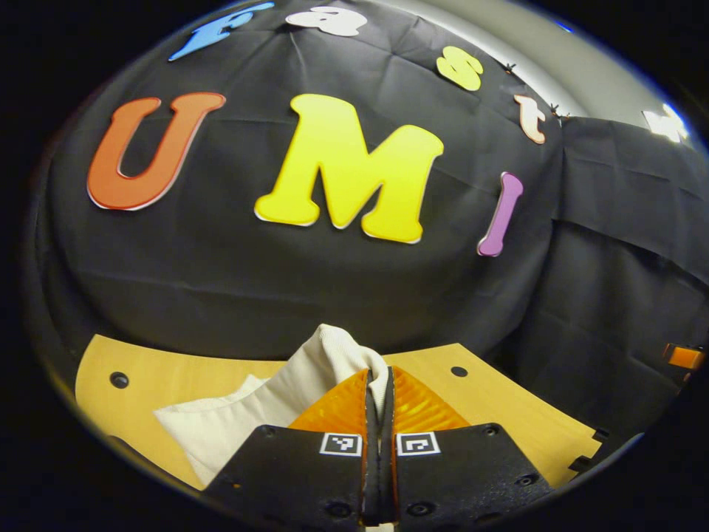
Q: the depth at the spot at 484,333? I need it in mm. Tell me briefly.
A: The depth at the spot at 484,333 is 697 millimeters.
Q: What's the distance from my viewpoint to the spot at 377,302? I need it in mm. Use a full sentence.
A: Relative to the camera, the spot at 377,302 sits at a depth of 526 millimeters.
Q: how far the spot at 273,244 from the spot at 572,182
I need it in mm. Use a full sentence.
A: The straight-line distance between the spot at 273,244 and the spot at 572,182 is 1051 millimeters.
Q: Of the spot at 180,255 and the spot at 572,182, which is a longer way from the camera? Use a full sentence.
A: Of the two, the spot at 180,255 and the spot at 572,182, the farther is the spot at 572,182.
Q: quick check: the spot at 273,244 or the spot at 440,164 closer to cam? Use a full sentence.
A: Measured from the camera, the closer of the spot at 273,244 and the spot at 440,164 is the spot at 273,244.
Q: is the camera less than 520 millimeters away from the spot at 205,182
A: yep
